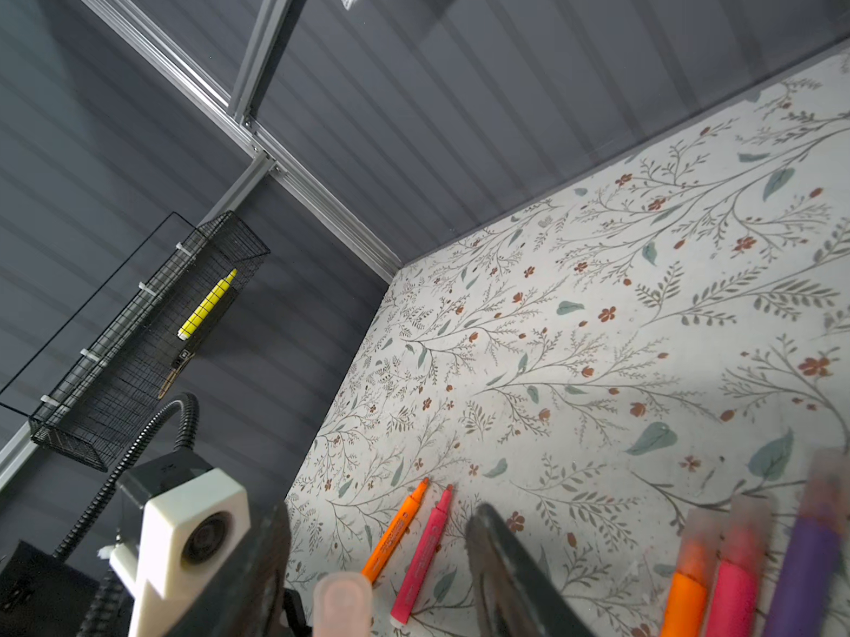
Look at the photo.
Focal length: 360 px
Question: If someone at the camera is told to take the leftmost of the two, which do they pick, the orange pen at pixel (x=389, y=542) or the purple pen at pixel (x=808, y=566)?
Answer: the orange pen

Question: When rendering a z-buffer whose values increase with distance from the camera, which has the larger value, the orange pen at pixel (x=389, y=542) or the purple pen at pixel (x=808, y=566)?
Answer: the orange pen

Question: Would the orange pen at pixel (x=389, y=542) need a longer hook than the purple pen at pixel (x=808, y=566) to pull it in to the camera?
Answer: yes

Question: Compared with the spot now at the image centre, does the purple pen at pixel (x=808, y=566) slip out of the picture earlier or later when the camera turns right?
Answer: later

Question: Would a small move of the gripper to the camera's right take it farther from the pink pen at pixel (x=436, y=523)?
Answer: no

